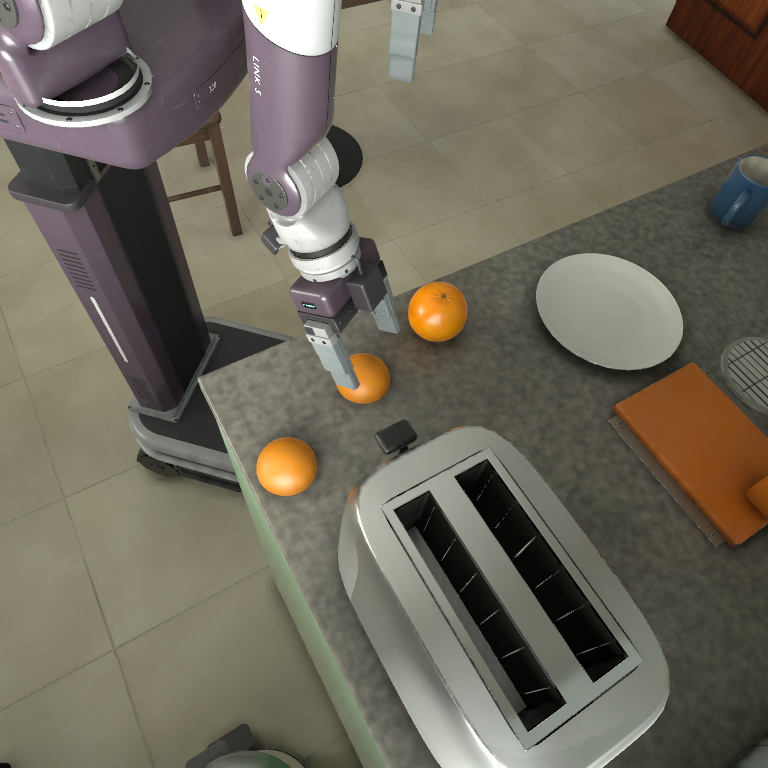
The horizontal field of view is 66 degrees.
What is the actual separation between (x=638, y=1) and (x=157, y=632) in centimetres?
374.3

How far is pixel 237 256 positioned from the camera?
6.607ft

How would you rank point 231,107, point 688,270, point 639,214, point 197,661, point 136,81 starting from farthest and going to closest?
point 231,107
point 197,661
point 639,214
point 688,270
point 136,81

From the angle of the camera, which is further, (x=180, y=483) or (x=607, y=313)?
(x=180, y=483)

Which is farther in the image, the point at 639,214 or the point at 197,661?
the point at 197,661

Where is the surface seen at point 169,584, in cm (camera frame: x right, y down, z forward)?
(-52.9, 49.5, 144.4)

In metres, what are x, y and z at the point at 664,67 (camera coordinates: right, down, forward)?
(1.367, -1.543, 2.851)

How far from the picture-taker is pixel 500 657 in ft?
1.53

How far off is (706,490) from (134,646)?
1279 millimetres

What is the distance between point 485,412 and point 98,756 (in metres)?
1.19

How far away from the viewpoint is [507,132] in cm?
248.9

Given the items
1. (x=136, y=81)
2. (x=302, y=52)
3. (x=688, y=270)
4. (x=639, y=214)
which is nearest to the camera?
(x=302, y=52)

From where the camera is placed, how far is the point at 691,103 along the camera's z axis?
2708 mm

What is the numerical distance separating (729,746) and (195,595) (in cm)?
119.9

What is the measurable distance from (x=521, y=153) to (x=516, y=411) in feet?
6.60

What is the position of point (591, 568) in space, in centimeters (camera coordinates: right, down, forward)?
(15.3, 13.6, 43.2)

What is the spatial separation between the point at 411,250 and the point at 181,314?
40.10 inches

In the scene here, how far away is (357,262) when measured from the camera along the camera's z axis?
559 mm

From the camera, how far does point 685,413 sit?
719mm

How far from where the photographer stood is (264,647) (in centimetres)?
138.7

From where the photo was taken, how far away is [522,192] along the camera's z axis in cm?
229.7

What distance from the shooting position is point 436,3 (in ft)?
2.21

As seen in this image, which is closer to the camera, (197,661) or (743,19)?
(197,661)
